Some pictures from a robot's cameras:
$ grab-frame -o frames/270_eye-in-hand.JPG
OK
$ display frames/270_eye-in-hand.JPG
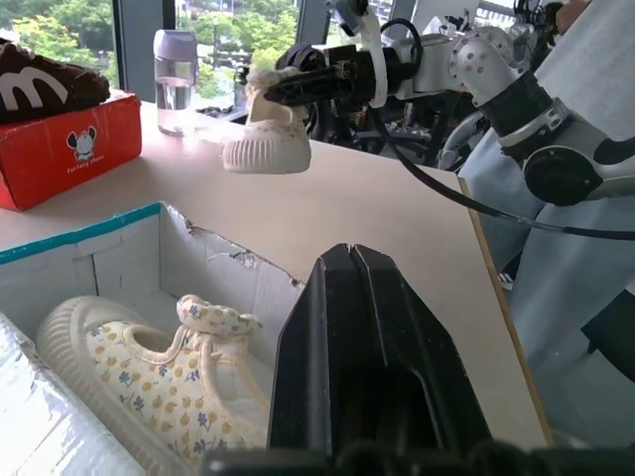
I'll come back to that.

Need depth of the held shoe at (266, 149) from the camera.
36.0 cm

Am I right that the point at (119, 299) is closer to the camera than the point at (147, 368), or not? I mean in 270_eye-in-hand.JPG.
No

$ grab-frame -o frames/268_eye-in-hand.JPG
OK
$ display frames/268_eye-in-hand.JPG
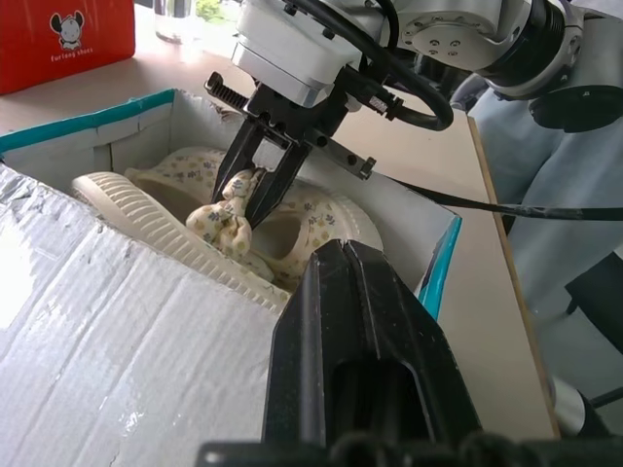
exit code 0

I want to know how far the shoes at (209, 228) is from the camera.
20.2 cm

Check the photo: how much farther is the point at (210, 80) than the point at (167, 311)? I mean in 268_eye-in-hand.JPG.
10.5 cm

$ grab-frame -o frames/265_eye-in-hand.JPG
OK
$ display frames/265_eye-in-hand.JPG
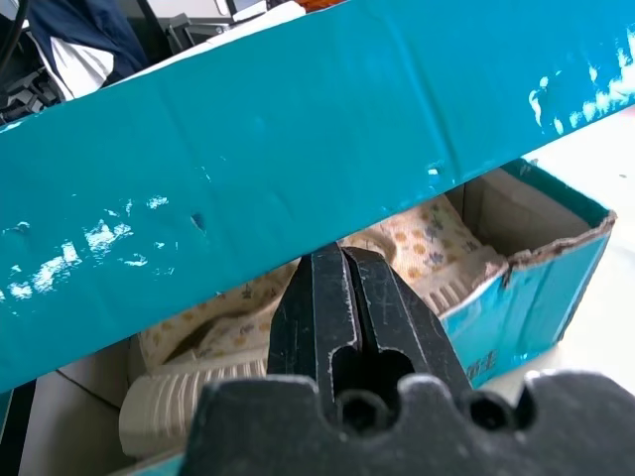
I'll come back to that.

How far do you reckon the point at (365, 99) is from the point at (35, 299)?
8.1 cm

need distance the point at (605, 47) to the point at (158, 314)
11.7 cm

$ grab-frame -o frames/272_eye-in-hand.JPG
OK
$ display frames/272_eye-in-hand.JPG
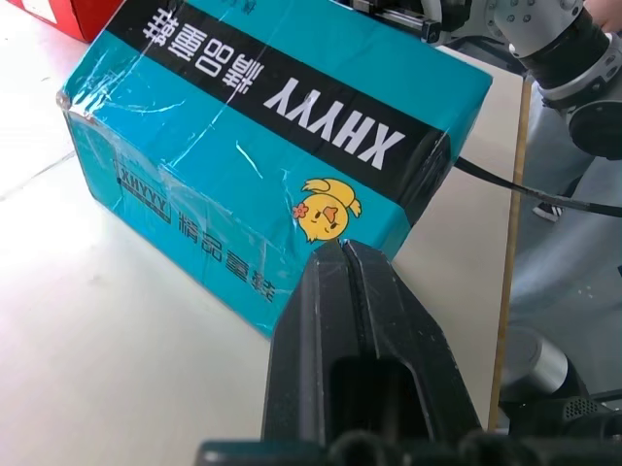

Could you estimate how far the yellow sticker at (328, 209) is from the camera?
18.2 cm

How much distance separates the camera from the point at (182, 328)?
24.7 cm

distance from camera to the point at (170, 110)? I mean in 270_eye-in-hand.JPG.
64.6 cm

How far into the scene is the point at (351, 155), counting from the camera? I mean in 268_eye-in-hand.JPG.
23.0 cm

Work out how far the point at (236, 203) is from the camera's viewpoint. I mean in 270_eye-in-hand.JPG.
50.1 cm

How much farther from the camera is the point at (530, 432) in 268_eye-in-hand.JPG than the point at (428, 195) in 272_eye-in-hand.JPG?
3.6 cm

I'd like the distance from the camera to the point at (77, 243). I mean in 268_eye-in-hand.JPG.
14.7 cm

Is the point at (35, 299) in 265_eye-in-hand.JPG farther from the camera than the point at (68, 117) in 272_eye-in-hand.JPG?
No

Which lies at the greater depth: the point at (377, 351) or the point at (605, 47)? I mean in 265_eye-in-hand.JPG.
The point at (605, 47)

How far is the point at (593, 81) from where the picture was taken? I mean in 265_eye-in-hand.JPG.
9.0 cm

